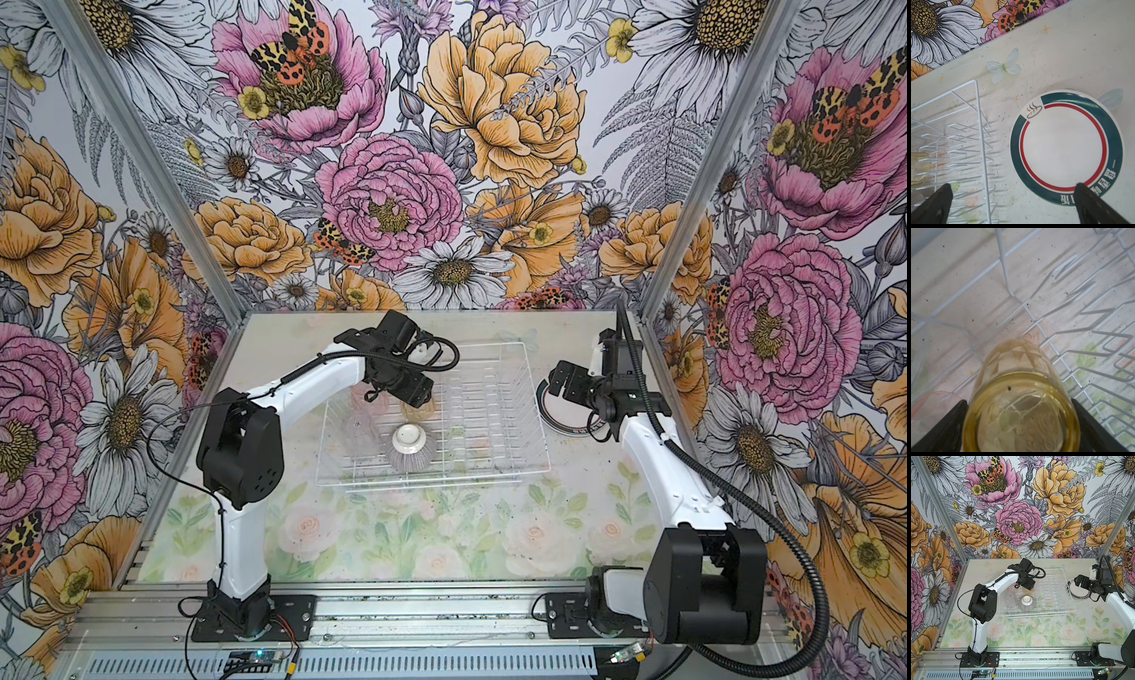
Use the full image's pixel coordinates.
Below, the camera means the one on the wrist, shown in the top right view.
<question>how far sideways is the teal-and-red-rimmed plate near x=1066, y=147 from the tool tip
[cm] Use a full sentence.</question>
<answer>Relative to the jaws, the side-to-side position of the teal-and-red-rimmed plate near x=1066, y=147 is 10.0 cm to the right.</answer>
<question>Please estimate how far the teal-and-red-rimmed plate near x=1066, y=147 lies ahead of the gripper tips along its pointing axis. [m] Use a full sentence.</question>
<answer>The remaining forward travel before the fingers are even with the teal-and-red-rimmed plate near x=1066, y=147 is 0.120 m.</answer>
